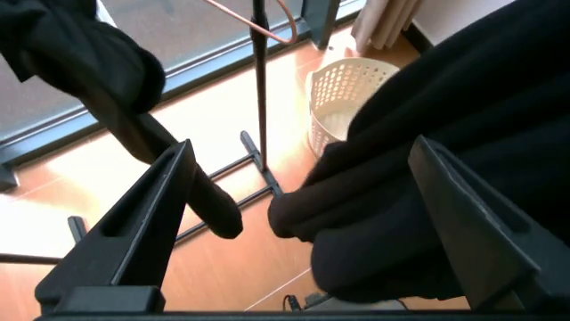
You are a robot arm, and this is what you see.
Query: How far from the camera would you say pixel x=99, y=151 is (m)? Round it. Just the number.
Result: 1.3
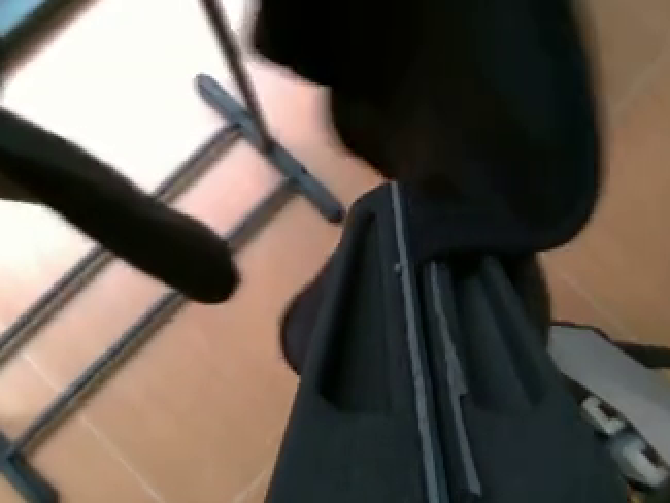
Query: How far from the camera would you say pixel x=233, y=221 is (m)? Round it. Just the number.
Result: 1.3
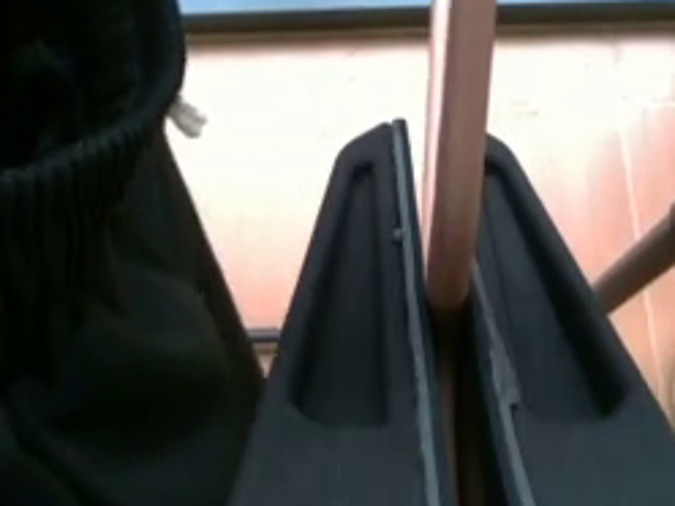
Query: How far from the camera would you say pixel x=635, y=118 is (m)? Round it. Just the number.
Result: 1.2
